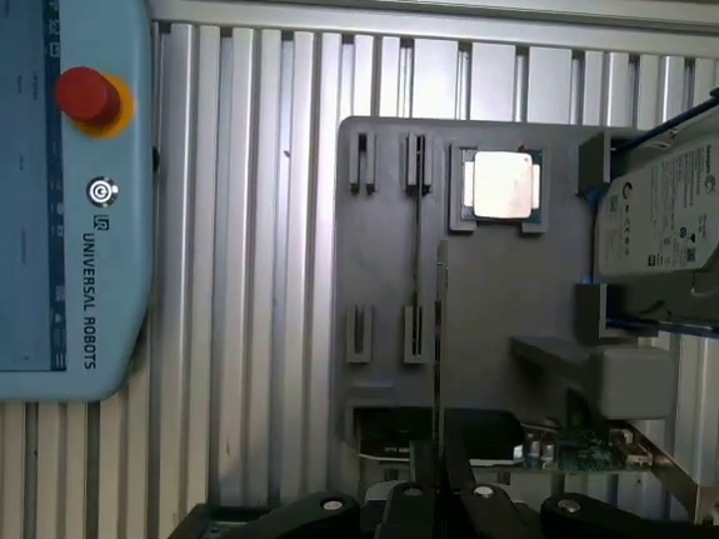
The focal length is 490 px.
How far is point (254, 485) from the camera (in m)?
0.335
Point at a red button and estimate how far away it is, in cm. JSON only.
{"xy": [88, 96], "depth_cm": 26.1}
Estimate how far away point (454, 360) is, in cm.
32.8
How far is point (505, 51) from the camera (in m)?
0.335
